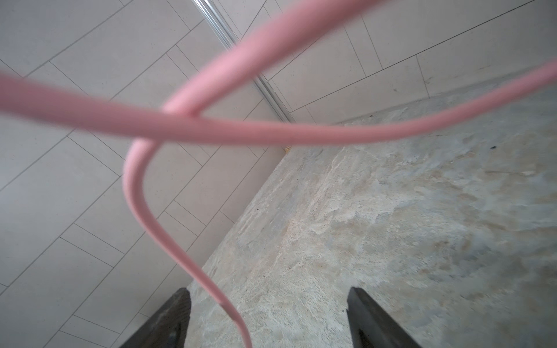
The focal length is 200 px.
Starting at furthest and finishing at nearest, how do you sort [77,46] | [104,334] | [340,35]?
1. [104,334]
2. [77,46]
3. [340,35]

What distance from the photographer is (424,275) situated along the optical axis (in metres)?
0.20

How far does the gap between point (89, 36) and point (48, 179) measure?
32.6cm

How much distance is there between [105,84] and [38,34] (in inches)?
5.29

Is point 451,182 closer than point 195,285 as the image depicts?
Yes

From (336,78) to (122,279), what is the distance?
733mm

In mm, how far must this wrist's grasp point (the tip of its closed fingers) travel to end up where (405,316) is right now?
179

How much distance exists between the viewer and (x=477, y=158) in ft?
0.79

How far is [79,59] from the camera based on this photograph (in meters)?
0.46

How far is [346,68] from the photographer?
45.6 cm

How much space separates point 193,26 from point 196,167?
382 millimetres

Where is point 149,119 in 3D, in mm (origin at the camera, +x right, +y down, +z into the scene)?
(-26, -14, 43)

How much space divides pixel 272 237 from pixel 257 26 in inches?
20.27

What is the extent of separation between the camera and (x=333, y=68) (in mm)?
478

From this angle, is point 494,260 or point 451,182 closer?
point 494,260

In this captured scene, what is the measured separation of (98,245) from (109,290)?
0.11m

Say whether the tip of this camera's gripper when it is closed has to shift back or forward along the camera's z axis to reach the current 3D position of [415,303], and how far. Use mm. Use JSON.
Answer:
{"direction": "forward", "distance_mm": 97}

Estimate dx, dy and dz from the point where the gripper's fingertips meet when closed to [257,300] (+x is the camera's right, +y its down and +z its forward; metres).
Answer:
(-0.017, 0.128, 0.236)

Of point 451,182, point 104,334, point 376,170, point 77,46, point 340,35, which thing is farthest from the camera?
point 104,334

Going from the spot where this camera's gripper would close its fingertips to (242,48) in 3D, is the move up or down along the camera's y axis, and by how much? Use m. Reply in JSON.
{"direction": "up", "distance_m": 0.081}

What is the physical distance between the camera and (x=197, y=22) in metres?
0.57

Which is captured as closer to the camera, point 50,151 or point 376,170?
point 376,170

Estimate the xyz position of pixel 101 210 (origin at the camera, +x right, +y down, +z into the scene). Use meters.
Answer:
(-0.413, 0.054, 0.486)

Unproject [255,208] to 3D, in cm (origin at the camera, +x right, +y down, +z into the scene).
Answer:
(-3.6, 5.8, 55.3)

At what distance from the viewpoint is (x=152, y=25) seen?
522mm

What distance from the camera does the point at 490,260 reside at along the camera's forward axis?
0.18m

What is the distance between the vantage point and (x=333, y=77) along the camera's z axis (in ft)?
1.63
